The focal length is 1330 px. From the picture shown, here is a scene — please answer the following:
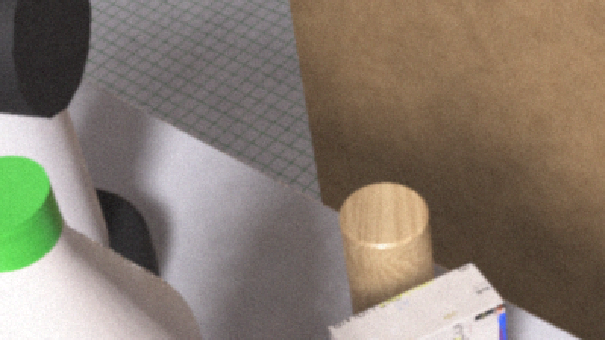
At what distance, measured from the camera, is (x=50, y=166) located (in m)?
0.649

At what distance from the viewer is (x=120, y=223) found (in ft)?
2.407

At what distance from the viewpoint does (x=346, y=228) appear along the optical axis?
65.6 cm

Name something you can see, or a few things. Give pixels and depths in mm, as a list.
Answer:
- cylinder [384, 243]: 646 mm

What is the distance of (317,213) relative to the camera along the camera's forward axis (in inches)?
30.32
